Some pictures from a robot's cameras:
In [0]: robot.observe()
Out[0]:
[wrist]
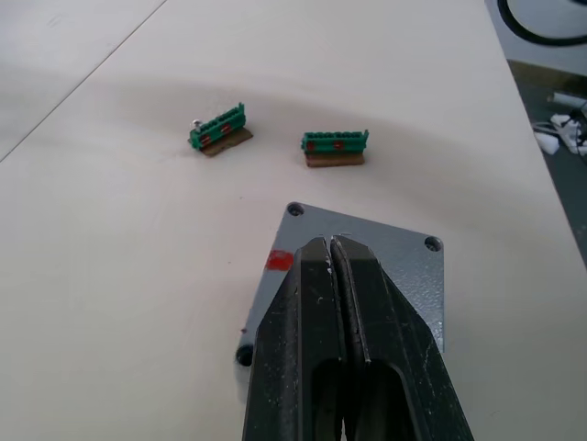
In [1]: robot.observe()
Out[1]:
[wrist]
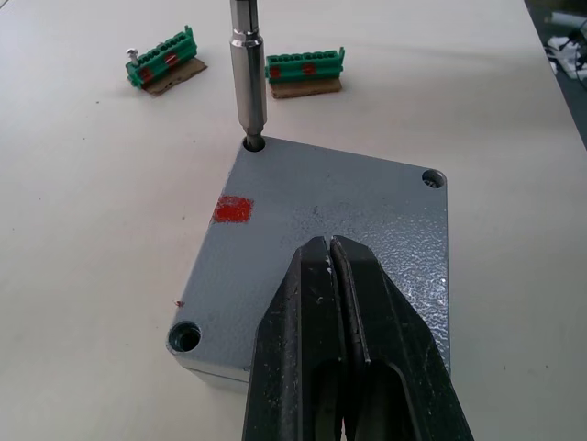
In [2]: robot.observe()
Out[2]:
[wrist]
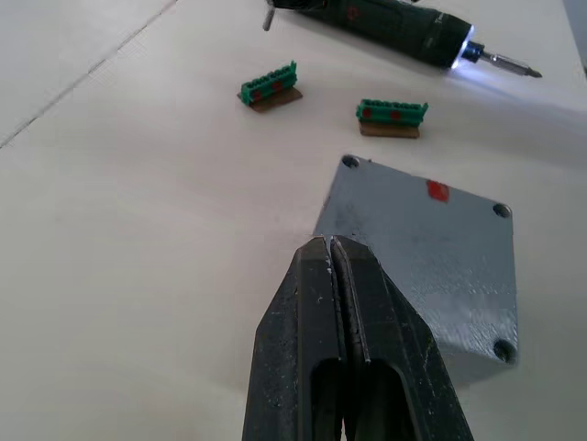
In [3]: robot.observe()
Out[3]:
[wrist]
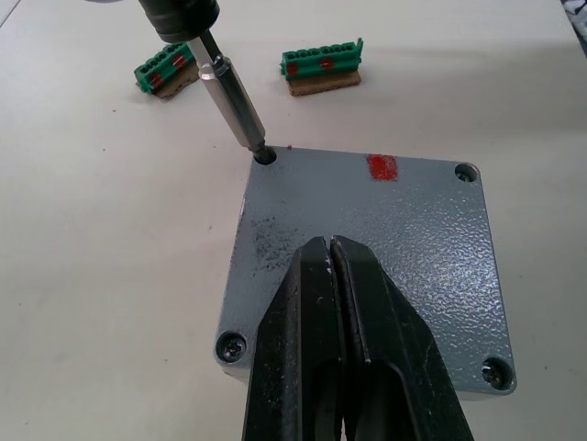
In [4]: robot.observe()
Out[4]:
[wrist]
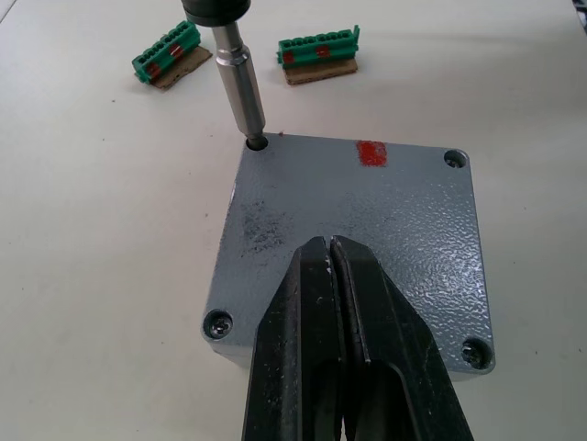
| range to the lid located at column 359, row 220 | 10 cm. |
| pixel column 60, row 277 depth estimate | 15 cm. |
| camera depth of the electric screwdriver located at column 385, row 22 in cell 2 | 28 cm. |
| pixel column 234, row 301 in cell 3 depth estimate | 9 cm. |
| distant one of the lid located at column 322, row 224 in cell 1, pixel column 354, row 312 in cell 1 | The lid located at column 322, row 224 in cell 1. |
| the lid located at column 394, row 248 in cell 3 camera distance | 10 cm. |
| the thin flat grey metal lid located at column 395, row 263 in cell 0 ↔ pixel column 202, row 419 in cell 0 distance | 10 cm. |
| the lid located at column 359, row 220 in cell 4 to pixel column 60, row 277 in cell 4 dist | 12 cm. |
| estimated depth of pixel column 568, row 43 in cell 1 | 128 cm. |
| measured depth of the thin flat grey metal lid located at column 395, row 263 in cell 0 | 14 cm. |
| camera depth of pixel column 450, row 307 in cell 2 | 12 cm. |
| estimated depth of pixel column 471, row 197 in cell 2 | 15 cm. |
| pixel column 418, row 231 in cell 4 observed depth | 10 cm. |
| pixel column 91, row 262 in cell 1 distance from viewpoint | 15 cm. |
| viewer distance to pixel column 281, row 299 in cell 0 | 7 cm. |
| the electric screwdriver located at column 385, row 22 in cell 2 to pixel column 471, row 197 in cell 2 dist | 19 cm. |
